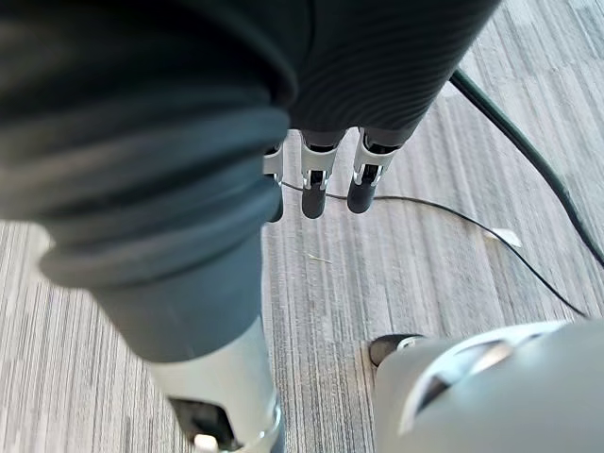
Prompt: depth of the spot at (134, 348)
(in centimetres)
Response: Around 6.3 cm

Prompt: More than 100 cm between the camera and the spot at (266, 227)? Yes or no?
Response: No

Prompt: Please report the distance between the lens and the spot at (254, 316). (in centimetres)
Response: Around 7.0 cm

Prompt: What's the as-the-crow-flies distance from the spot at (247, 334) to the spot at (134, 348) in centimetres?
Response: Around 2.5 cm

Prompt: In three-dimensional space, how far apart are the spot at (266, 227) and the spot at (421, 32) in centimetres?
Response: Around 59.5 cm

